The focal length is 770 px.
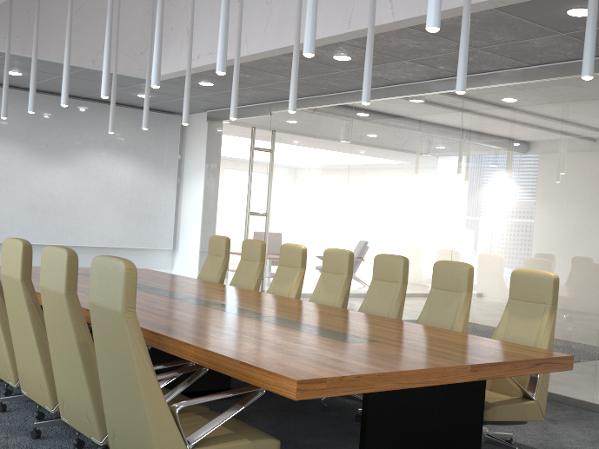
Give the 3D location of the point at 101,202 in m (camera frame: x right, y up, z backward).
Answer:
(-3.43, 0.37, -13.58)

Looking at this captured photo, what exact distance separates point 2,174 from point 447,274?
8522 mm

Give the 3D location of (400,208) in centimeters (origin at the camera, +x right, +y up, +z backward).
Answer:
(128, 20, -977)

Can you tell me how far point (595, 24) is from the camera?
14.8 feet

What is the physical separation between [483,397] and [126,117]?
34.0 feet

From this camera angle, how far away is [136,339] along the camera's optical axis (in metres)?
3.84

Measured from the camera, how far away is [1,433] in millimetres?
5536

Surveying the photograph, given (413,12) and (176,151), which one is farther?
(176,151)

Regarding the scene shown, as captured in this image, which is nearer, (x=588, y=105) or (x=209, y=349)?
(x=209, y=349)

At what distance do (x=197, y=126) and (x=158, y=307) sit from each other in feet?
27.6

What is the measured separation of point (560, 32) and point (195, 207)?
8.54 meters

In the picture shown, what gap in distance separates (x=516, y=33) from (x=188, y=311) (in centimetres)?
384

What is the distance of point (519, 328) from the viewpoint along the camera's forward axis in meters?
6.07

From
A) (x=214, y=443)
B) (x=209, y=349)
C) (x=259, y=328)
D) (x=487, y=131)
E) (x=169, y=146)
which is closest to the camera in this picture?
(x=214, y=443)

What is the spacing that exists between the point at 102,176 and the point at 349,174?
505 cm

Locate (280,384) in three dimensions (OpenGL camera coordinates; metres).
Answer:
(-0.09, -0.79, -3.78)

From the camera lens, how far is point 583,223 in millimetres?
7638

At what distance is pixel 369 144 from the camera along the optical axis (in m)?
10.3

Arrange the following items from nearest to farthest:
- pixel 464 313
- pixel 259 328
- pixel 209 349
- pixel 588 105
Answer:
1. pixel 209 349
2. pixel 259 328
3. pixel 464 313
4. pixel 588 105

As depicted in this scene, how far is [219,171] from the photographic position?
528 inches

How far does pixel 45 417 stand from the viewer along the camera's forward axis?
6.03m

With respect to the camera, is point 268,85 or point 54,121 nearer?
point 268,85

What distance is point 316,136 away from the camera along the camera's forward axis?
1128cm
